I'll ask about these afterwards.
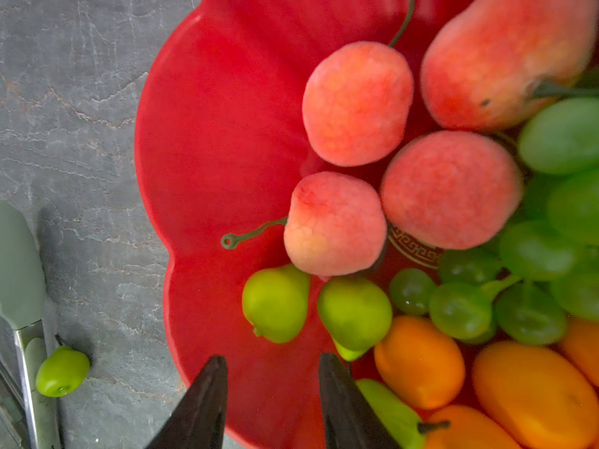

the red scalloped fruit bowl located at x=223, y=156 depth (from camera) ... 0.110 m
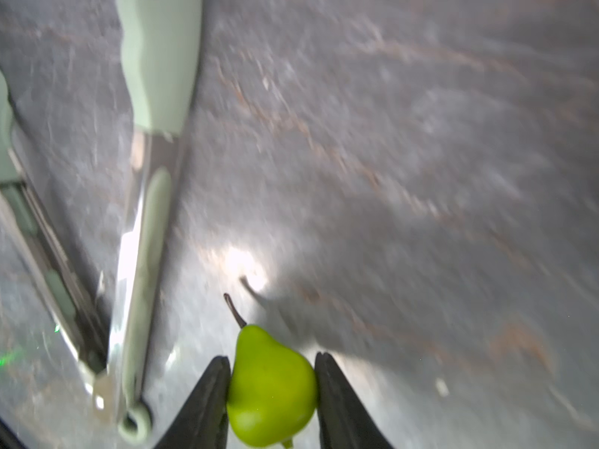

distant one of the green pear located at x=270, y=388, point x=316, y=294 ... Point x=316, y=294
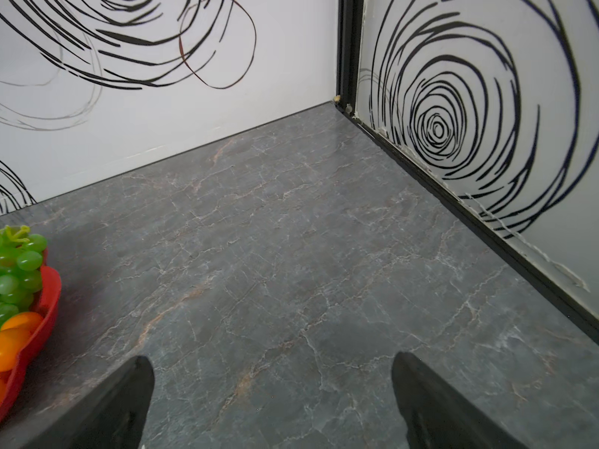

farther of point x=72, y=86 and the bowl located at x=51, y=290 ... Point x=72, y=86
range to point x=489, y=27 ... 0.262 m
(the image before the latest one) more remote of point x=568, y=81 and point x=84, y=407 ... Point x=84, y=407
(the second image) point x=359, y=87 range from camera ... 0.087 m
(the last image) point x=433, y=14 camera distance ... 0.310 m
